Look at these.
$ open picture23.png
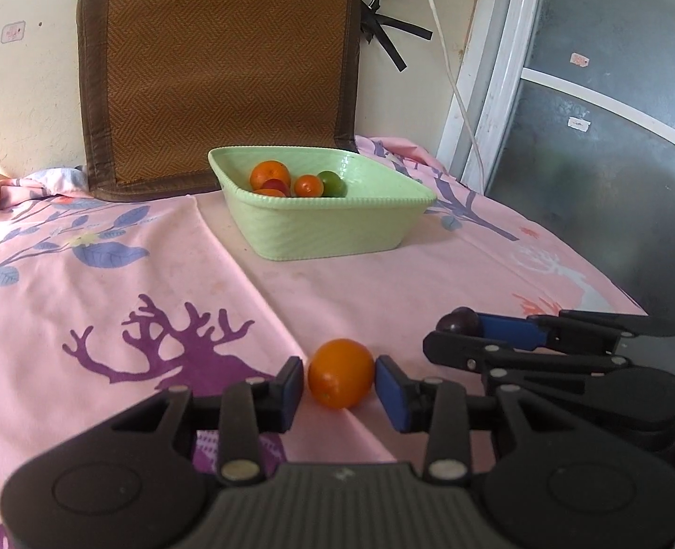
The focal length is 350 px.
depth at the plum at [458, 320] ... 7.7 inches
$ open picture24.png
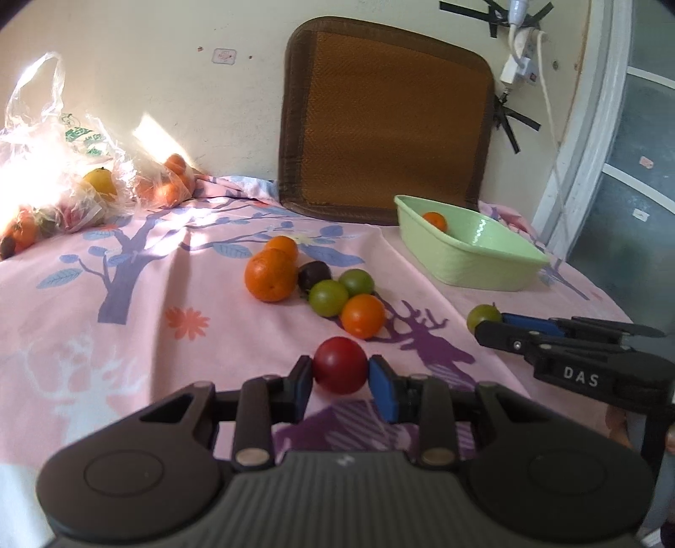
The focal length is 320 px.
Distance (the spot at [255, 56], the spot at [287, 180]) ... 8.2 inches
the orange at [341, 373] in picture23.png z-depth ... 5.6 inches
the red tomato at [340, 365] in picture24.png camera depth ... 5.6 inches
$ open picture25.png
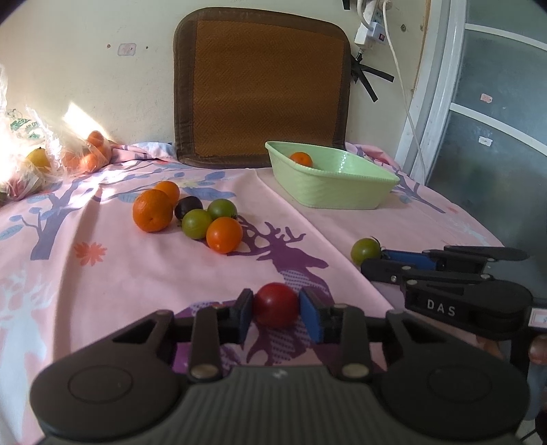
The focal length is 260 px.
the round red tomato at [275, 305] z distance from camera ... 5.6 inches
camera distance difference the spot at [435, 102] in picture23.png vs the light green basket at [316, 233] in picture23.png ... 14.5 inches
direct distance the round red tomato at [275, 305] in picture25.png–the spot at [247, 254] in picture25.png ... 3.4 inches
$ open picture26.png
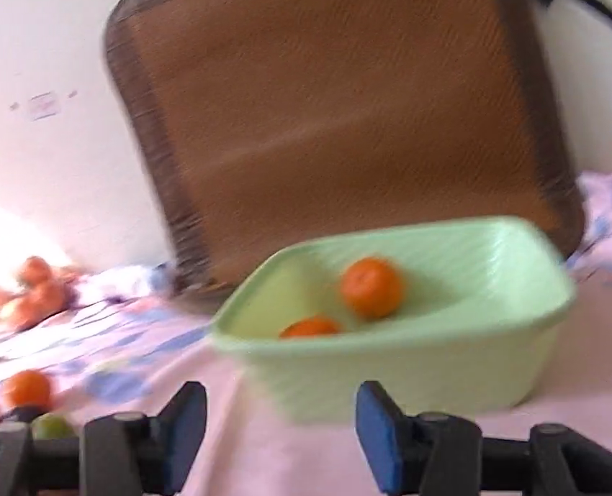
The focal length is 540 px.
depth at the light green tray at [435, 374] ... 8.7 inches
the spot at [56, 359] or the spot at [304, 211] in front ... the spot at [56, 359]
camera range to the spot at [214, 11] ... 17.7 inches
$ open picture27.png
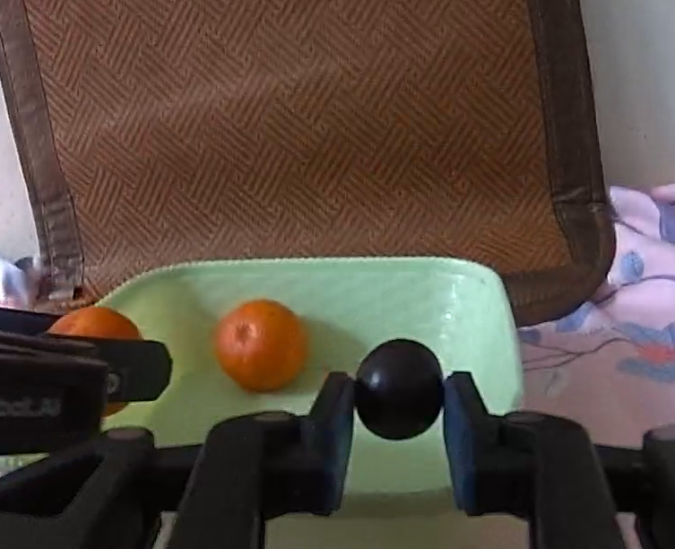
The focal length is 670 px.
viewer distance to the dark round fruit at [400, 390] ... 5.6 inches
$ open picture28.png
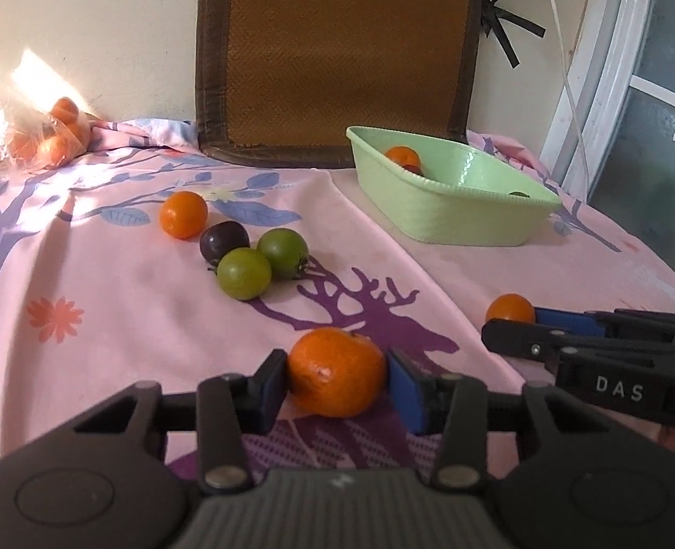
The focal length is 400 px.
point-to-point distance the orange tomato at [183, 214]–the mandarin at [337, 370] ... 6.1 inches
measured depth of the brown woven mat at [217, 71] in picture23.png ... 14.6 inches
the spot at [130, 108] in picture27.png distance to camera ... 16.3 inches
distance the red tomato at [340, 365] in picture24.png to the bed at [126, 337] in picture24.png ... 5.4 inches
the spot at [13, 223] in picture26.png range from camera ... 21.8 inches
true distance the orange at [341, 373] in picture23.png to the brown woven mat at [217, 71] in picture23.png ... 15.9 inches
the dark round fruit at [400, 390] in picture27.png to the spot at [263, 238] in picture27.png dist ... 11.9 inches
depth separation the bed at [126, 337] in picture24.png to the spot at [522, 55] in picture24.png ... 8.9 inches
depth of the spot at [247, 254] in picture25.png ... 8.6 inches
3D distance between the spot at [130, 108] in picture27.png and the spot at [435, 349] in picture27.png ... 10.1 inches
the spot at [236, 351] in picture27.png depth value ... 11.4 inches
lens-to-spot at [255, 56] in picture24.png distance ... 13.8 inches
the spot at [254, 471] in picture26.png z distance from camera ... 8.9 inches
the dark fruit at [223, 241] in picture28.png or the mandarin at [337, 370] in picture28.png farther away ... the dark fruit
